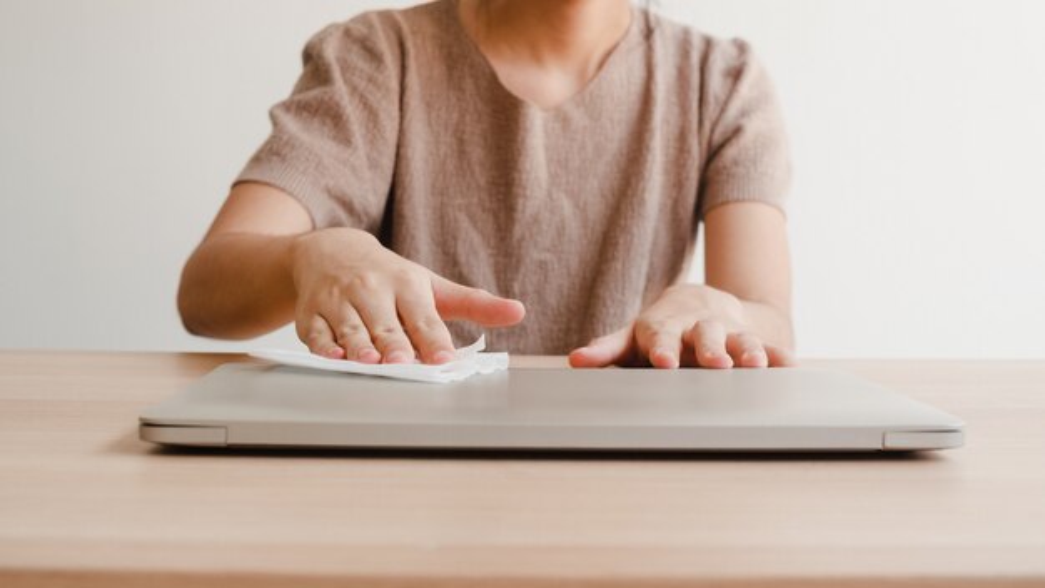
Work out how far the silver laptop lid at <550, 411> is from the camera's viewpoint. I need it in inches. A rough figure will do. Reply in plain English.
The silver laptop lid at <550, 411> lies at roughly 25 in from the camera.
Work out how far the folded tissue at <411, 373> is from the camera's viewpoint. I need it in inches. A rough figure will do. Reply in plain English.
The folded tissue at <411, 373> lies at roughly 28 in from the camera.
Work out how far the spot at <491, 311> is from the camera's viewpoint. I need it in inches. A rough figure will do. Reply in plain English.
The spot at <491, 311> lies at roughly 31 in from the camera.
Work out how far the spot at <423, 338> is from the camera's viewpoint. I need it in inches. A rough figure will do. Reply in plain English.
The spot at <423, 338> lies at roughly 31 in from the camera.
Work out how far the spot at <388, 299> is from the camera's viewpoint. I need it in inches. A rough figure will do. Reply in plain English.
The spot at <388, 299> lies at roughly 32 in from the camera.
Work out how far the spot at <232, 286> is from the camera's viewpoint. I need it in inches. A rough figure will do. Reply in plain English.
The spot at <232, 286> lies at roughly 41 in from the camera.
